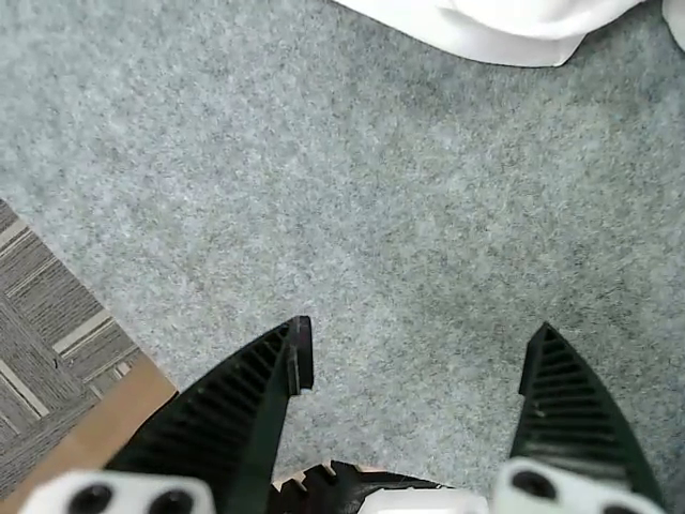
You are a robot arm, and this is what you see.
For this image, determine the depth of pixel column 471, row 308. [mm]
206

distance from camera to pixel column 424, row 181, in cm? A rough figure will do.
19

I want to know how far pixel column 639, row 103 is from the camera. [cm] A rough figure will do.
18

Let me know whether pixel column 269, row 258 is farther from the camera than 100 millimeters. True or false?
true

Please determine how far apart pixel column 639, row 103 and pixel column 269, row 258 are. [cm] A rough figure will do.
15

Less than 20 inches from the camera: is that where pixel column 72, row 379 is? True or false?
false

